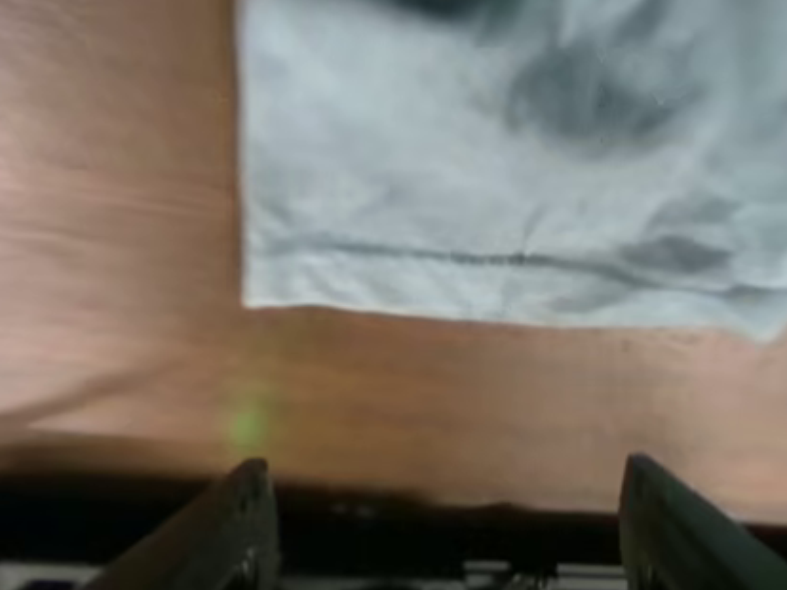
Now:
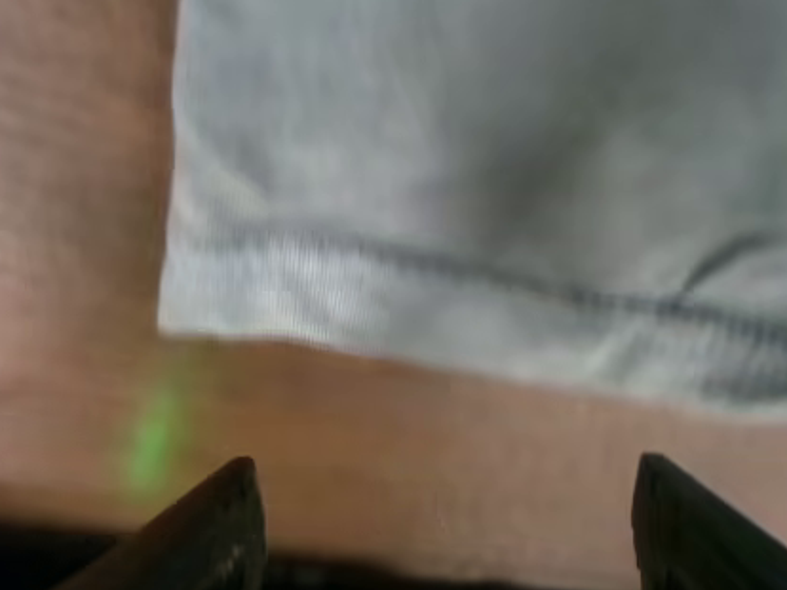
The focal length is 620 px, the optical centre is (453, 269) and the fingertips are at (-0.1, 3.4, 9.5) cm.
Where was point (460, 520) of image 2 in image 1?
[465, 448]
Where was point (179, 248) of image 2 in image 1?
[251, 258]
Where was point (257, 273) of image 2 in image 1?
[291, 268]
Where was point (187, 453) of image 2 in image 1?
[273, 407]
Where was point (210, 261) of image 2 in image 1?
[266, 263]
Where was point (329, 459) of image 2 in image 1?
[358, 397]
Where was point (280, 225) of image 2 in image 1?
[297, 241]
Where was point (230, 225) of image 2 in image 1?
[273, 243]
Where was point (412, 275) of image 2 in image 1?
[369, 258]
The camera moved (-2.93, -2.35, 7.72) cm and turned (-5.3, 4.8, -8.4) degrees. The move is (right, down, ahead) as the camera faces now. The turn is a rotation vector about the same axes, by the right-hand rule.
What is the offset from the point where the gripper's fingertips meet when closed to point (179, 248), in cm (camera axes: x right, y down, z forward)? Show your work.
Match in image 1: (251, 258)
Lens distortion: small
Corrected for the turn = (251, 258) rotated by (5.3, -4.8, 8.4) degrees = (198, 165)
Shift in y = 165 − 248 = -83 px
Pixels from centre = 165 − 269 = -104 px
Depth = (focal length × move down − pixels from centre × move ahead) ÷ shift = (620 × (-2.35) − (-104) × 7.72) ÷ (-83) = (-1457 − (-802.88)) ÷ (-83) = -654.12 ÷ (-83) = 7.9 cm
Right of the camera = (x − centre x) × depth ÷ focal length = (179 − 453) × 7.9 ÷ 620 = -3.5 cm
Down from the camera = (y − centre y) × depth ÷ focal length = (248 − 269) × 7.9 ÷ 620 = -0.3 cm
Offset = (right, down, depth) − fingertips = (-3.5, -0.3, 7.9) − (-0.1, 3.4, 9.5) = (-3.4, -3.7, -1.6) cm
Between the fingers? no
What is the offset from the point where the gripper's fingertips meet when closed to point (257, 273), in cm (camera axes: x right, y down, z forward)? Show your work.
Match in image 1: (291, 268)
Lens distortion: small
Corrected for the turn = (291, 268) rotated by (5.3, -4.8, 8.4) degrees = (239, 181)
Shift in y = 181 − 273 = -92 px
Pixels from centre = 181 − 269 = -88 px
Depth = (focal length × move down − pixels from centre × move ahead) ÷ shift = (620 × (-2.35) − (-88) × 7.72) ÷ (-92) = (-1457 − (-679.36)) ÷ (-92) = -777.64 ÷ (-92) = 8.5 cm
Right of the camera = (x − centre x) × depth ÷ focal length = (257 − 453) × 8.5 ÷ 620 = -2.7 cm
Down from the camera = (y − centre y) × depth ÷ focal length = (273 − 269) × 8.5 ÷ 620 = 0.1 cm
Offset = (right, down, depth) − fingertips = (-2.7, 0.1, 8.5) − (-0.1, 3.4, 9.5) = (-2.6, -3.3, -1.0) cm
Between the fingers? no
